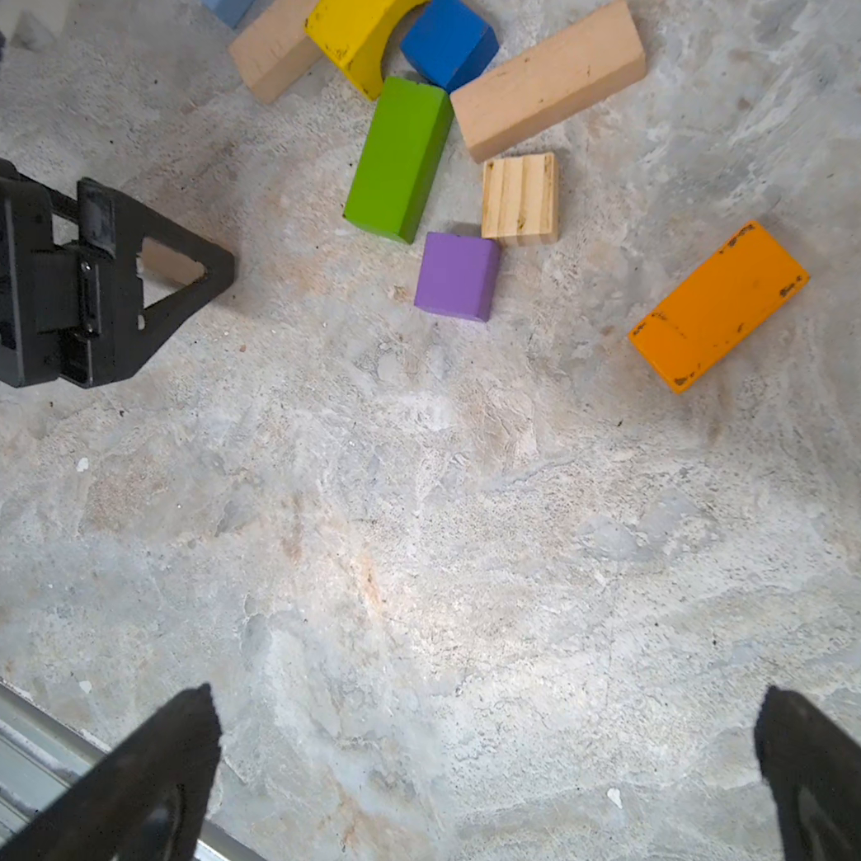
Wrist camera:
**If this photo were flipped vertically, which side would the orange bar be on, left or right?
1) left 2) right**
2)

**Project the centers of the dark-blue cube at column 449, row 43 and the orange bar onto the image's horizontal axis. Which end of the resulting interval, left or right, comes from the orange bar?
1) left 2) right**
2)

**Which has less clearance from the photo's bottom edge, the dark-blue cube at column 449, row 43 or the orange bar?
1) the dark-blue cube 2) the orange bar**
2)

